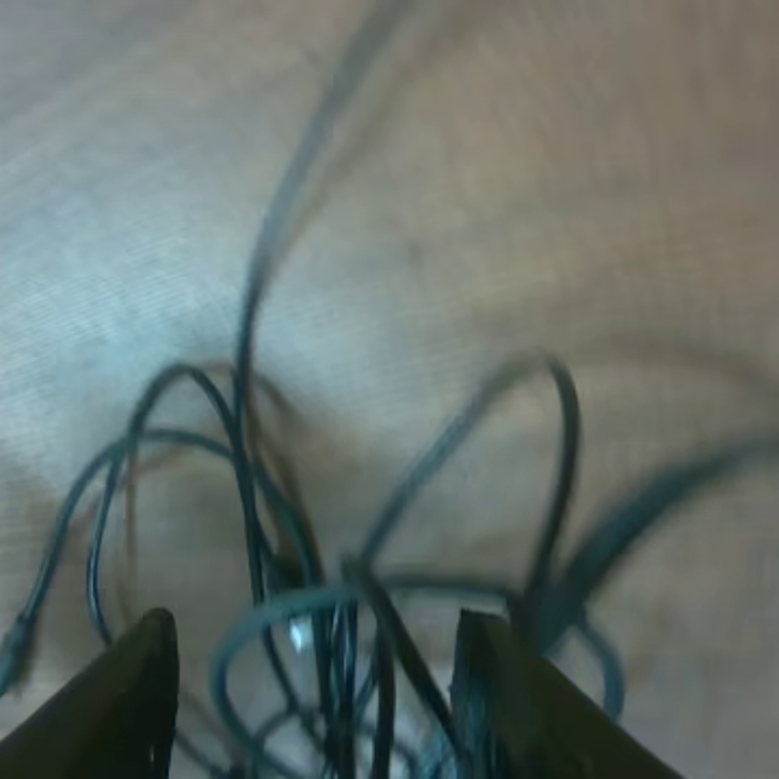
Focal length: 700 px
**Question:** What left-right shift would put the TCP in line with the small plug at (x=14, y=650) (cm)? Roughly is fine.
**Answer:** left 13

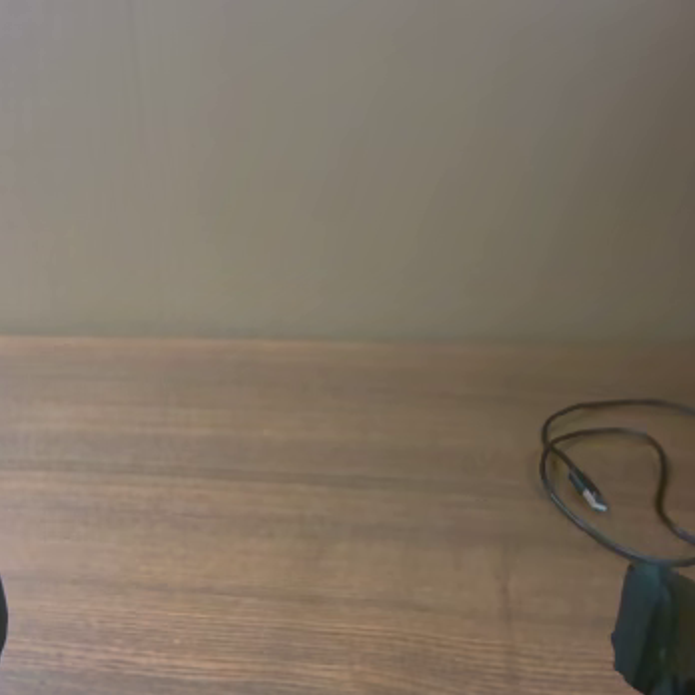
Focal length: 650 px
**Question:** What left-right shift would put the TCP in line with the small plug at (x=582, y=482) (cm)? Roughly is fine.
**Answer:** right 17

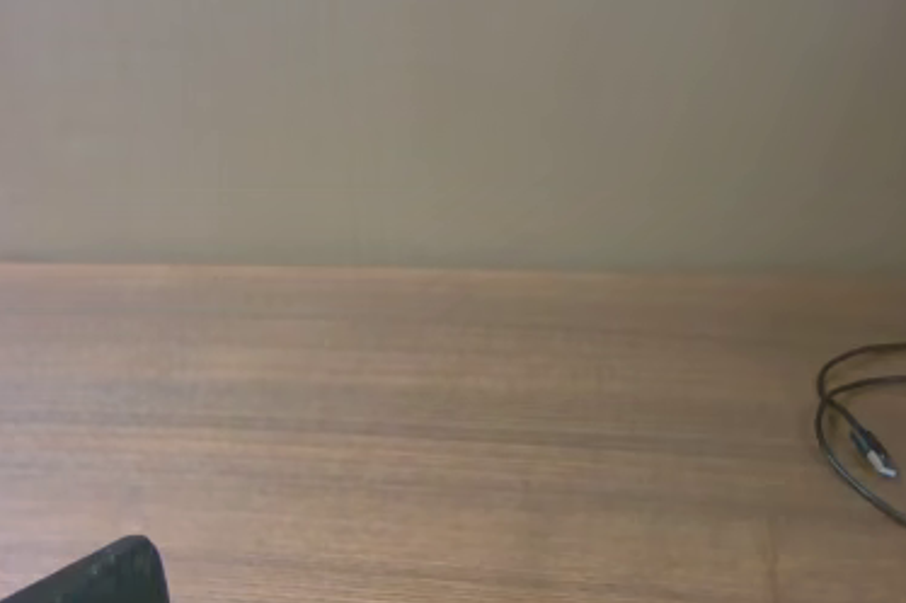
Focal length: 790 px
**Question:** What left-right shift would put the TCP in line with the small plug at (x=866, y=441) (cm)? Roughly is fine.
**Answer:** right 17

